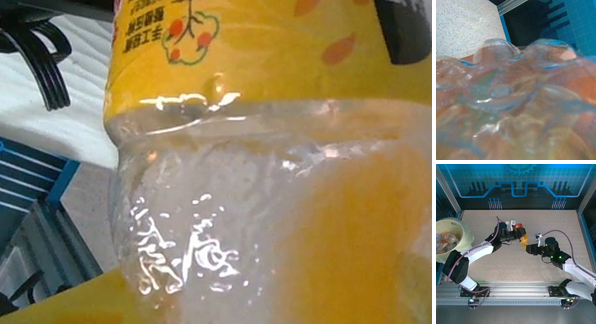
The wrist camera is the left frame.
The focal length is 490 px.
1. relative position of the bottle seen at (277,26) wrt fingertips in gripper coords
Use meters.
Left by 0.002 m; up by 0.052 m; back by 0.001 m.
